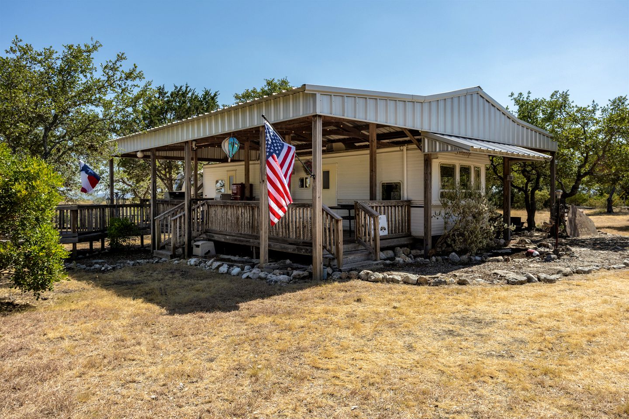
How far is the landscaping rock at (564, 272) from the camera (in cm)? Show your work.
Edges: (557, 270), (573, 272)
True span ~ 33.4 cm
Span in the image = sqrt((573 - 557)**2 + (272 - 270)**2) = 16 px
Focal length ~ 410 px
Distance from the camera = focal length * true span / span in the image = 410 * 33.4 / 16 = 855.9 cm
